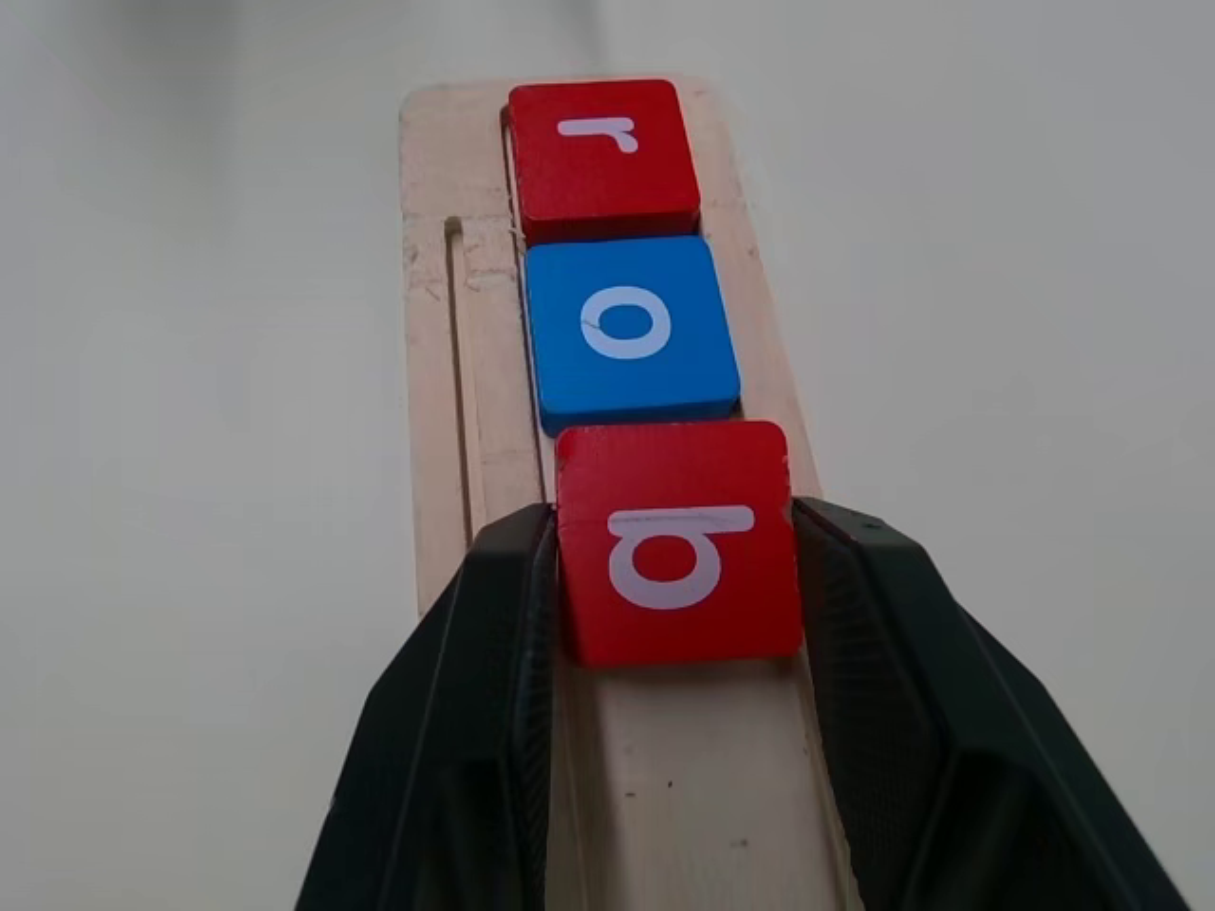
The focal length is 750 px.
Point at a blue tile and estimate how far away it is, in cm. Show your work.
Location: (631, 333)
Edges: (533, 342), (725, 322)
Size in pixels = √((725 - 533)² + (342 - 322)²) = 193 px
True size ≈ 3.0 cm
Distance = focal length × true size / size in pixels = 750 × 3.0 / 193 = 11.7 cm
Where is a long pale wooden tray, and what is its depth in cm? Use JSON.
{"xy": [690, 779], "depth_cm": 9.5}
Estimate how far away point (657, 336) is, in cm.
11.6
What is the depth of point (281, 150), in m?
0.15
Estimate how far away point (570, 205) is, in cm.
12.2
